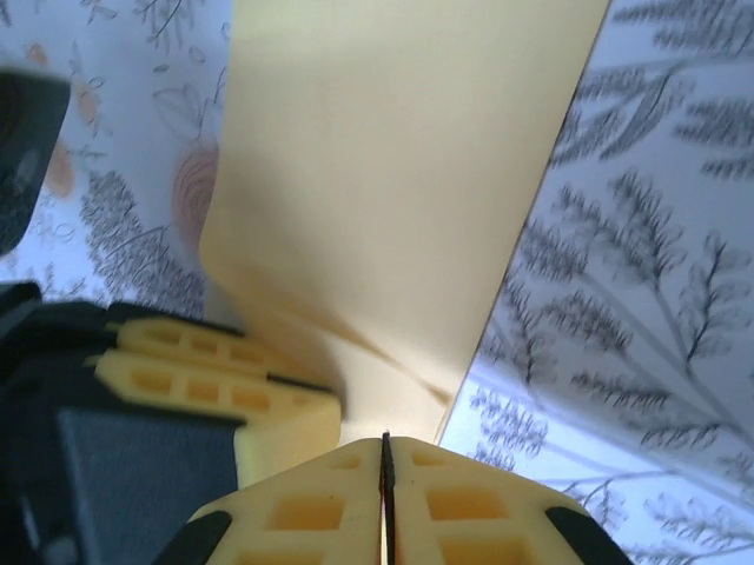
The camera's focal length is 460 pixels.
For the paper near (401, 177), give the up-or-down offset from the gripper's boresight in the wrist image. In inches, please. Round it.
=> up 2
